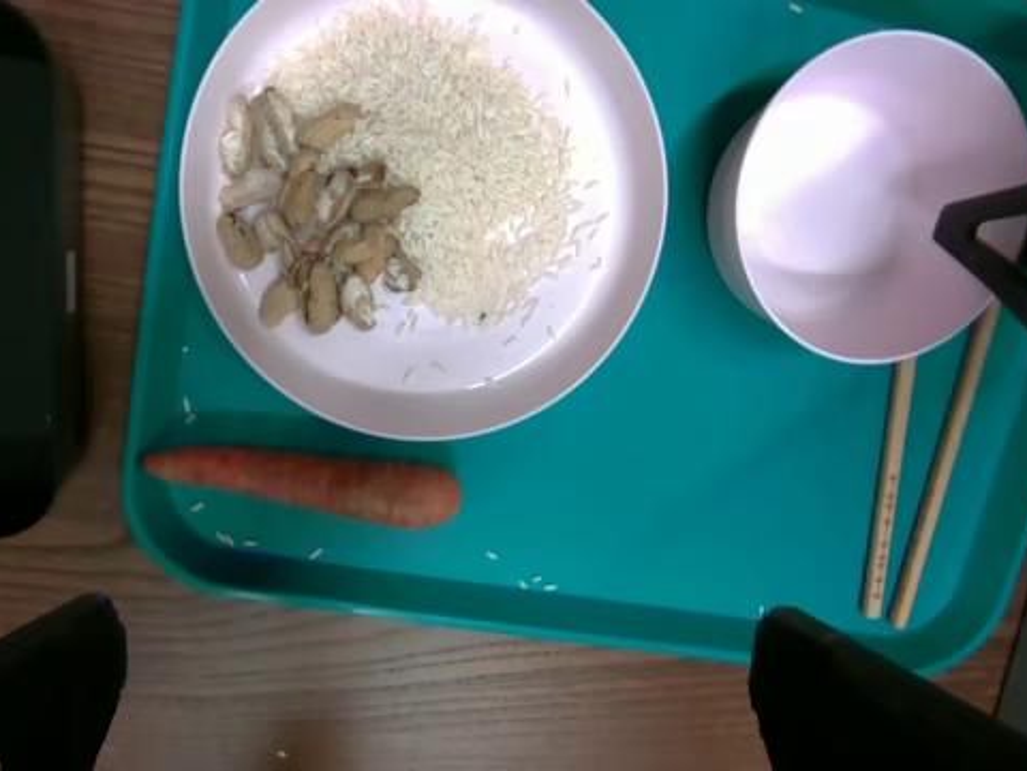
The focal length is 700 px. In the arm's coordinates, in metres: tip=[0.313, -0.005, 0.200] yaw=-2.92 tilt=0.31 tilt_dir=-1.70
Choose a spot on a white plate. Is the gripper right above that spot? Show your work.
White plate: pixel (484, 382)
Going straight down, the gripper lands at: (386, 391)
Offset right in the image ≈ 0.042 m
Offset up in the image ≈ 0.004 m
Image right, in the arm's axes = (cos(yaw), sin(yaw)) = (cos(-2.92), sin(-2.92)) = (-0.976, -0.220)
Image up, in the arm's axes = (-sin(yaw), cos(yaw)) = (0.220, -0.976)
Move = offset right * image right + offset up * image up = 0.042 * (-0.976, -0.220) + 0.004 * (0.220, -0.976) = (-0.040, -0.013) m
Target = tip + move = (0.313, -0.005) + (-0.040, -0.013) = (0.273, -0.018) m
Distance to move = sqrt((-0.040)^2 + (-0.013)^2) = 0.042 m
Lined up (within 0.02 m)? 0.042 >= 0.02, so no
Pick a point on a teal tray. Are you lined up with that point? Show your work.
Teal tray: pixel (675, 495)
Going straight down, the gripper lands at: (386, 391)
Offset right in the image ≈ 0.132 m
Offset up in the image ≈ -0.051 m
Image right, in the arm's axes = (cos(yaw), sin(yaw)) = (cos(-2.92), sin(-2.92)) = (-0.976, -0.220)
Image up, in the arm's axes = (-sin(yaw), cos(yaw)) = (0.220, -0.976)
Move = offset right * image right + offset up * image up = 0.132 * (-0.976, -0.220) + (-0.051) * (0.220, -0.976) = (-0.140, 0.021) m
Target = tip + move = (0.313, -0.005) + (-0.140, 0.021) = (0.173, 0.016) m
Distance to move = sqrt((-0.140)^2 + 0.021^2) = 0.142 m
Lined up (within 0.02 m)? 0.142 >= 0.02, so no
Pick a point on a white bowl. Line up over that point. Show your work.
White bowl: pixel (888, 135)
Going straight down, the gripper lands at: (386, 391)
Offset right in the image ≈ 0.209 m
Offset up in the image ≈ 0.107 m
Image right, in the arm's axes = (cos(yaw), sin(yaw)) = (cos(-2.92), sin(-2.92)) = (-0.976, -0.220)
Image up, in the arm's axes = (-sin(yaw), cos(yaw)) = (0.220, -0.976)
Move = offset right * image right + offset up * image up = 0.209 * (-0.976, -0.220) + 0.107 * (0.220, -0.976) = (-0.180, -0.150) m
Target = tip + move = (0.313, -0.005) + (-0.180, -0.150) = (0.133, -0.155) m
Distance to move = sqrt((-0.180)^2 + (-0.150)^2) = 0.234 m
Lined up before moving (within 0.02 m)? 0.234 >= 0.02, so no
